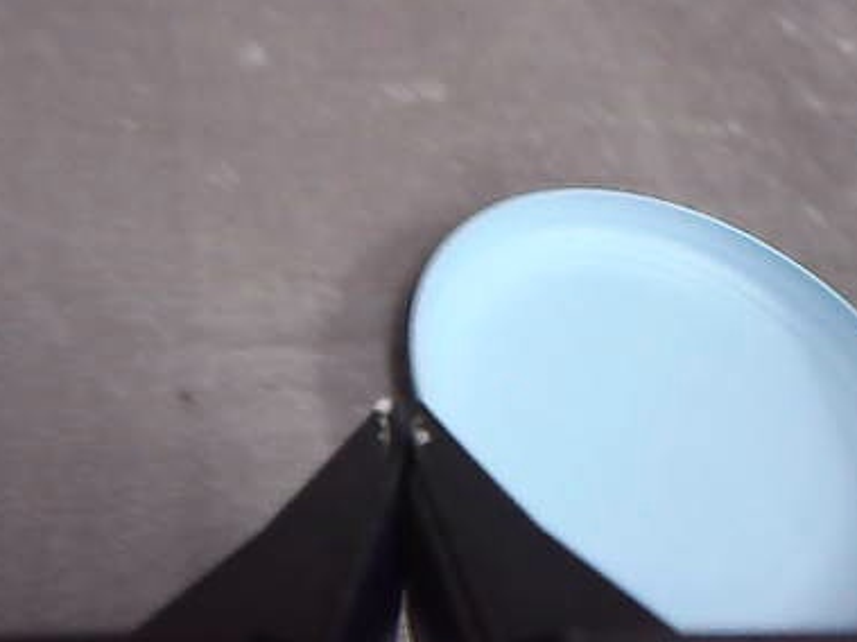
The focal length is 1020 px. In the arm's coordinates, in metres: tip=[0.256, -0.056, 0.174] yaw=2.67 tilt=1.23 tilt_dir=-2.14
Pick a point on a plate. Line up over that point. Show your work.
Plate: pixel (697, 419)
Where the gripper would land: below the image
Offset right in the image ≈ 0.154 m
Offset up in the image ≈ 0.160 m
Image right, in the arm's axes = (cos(yaw), sin(yaw)) = (cos(2.67), sin(2.67)) = (-0.891, 0.454)
Image up, in the arm's axes = (-sin(yaw), cos(yaw)) = (-0.454, -0.891)
Move = offset right * image right + offset up * image up = 0.154 * (-0.891, 0.454) + 0.160 * (-0.454, -0.891) = (-0.210, -0.073) m
Goal = tip + move = (0.256, -0.056) + (-0.210, -0.073) = (0.046, -0.129) m
Length of the move = sqrt((-0.210)^2 + (-0.073)^2) = 0.222 m
Already lined up (within 0.02 m)? 0.222 >= 0.02, so no
